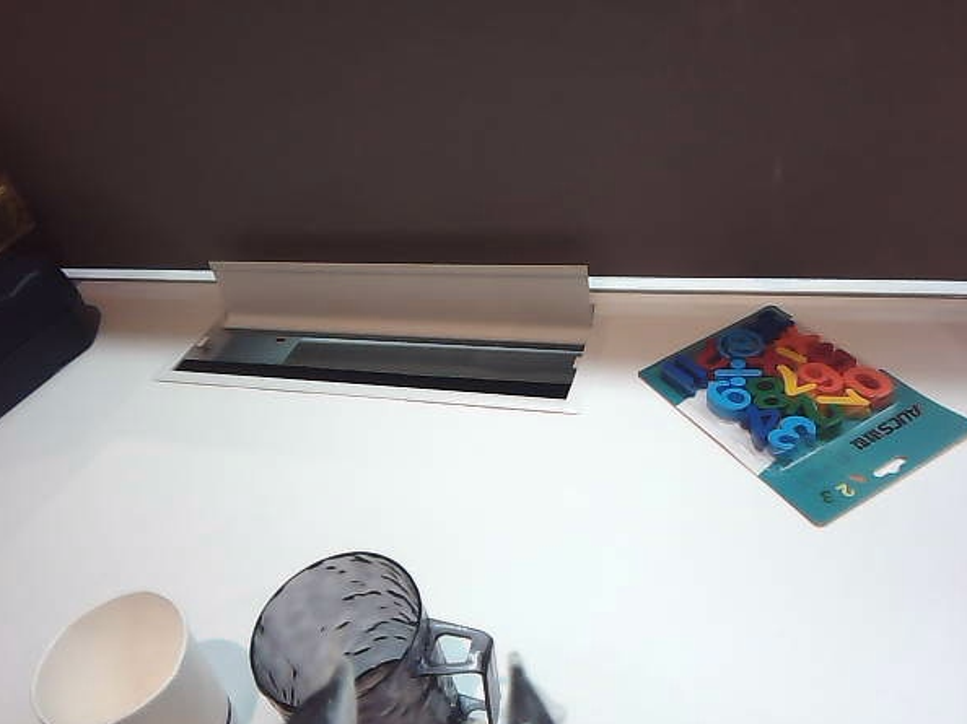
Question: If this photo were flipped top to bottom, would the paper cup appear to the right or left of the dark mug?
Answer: left

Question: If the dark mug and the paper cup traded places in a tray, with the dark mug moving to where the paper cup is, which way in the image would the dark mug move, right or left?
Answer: left

